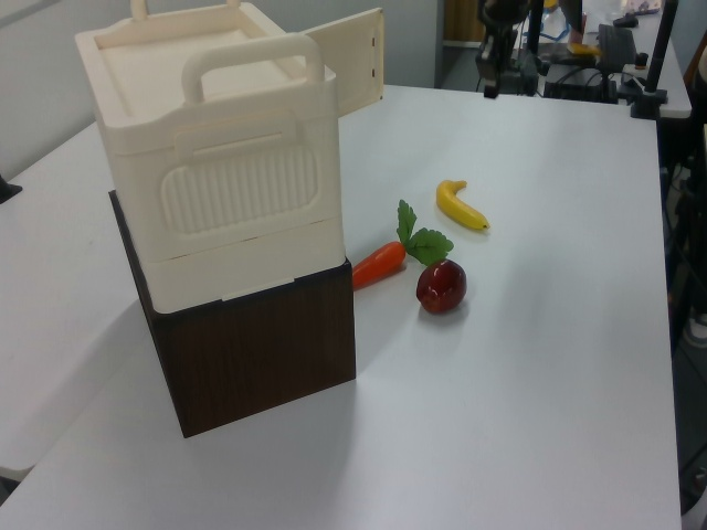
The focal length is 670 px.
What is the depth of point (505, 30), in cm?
102.8
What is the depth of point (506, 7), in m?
0.98
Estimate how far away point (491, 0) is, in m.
0.98
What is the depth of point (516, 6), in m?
0.98
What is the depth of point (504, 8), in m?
0.98
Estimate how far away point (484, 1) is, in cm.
99.1
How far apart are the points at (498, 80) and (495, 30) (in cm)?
9.5
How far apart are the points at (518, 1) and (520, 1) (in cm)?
0.4
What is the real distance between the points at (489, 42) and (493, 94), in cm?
9.8
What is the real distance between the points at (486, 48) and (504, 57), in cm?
4.6
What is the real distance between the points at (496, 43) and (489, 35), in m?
0.01
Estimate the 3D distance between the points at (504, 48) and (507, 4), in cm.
7.1
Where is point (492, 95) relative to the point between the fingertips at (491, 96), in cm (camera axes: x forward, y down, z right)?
-1.7, 0.2, -0.2
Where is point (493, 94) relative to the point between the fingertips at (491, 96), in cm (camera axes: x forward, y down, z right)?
-1.9, 0.1, 0.0
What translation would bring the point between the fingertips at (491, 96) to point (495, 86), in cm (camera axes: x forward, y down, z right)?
-2.1, -1.1, 0.3
